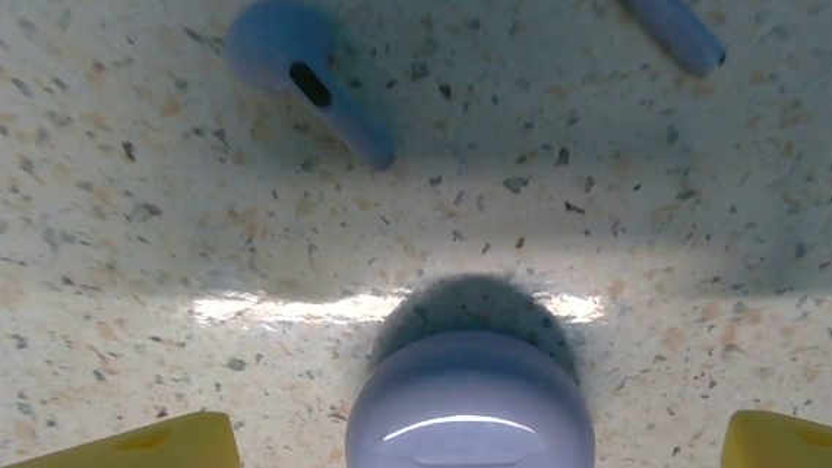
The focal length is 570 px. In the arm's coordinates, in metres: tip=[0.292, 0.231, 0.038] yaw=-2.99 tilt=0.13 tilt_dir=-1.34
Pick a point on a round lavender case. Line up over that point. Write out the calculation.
Round lavender case: at (471, 449)
Going straight down, the gripper lands at: (478, 407)
Error right in the image ≈ -0.001 m
Error up in the image ≈ -0.009 m
Image right, in the arm's axes = (cos(yaw), sin(yaw)) = (cos(-2.99), sin(-2.99)) = (-0.989, -0.151)
Image up, in the arm's axes = (-sin(yaw), cos(yaw)) = (0.151, -0.989)
Move = error right × image right + error up × image up = -0.001 × (-0.989, -0.151) + (-0.009) × (0.151, -0.989) = (0.000, 0.009) m
New position = tip + move = (0.292, 0.231) + (0.000, 0.009) = (0.292, 0.240) m
Length of the move = √(0.000² + 0.009²) = 0.009 m
Lined up before the move (within 0.02 m)? 0.009 < 0.02, so yes
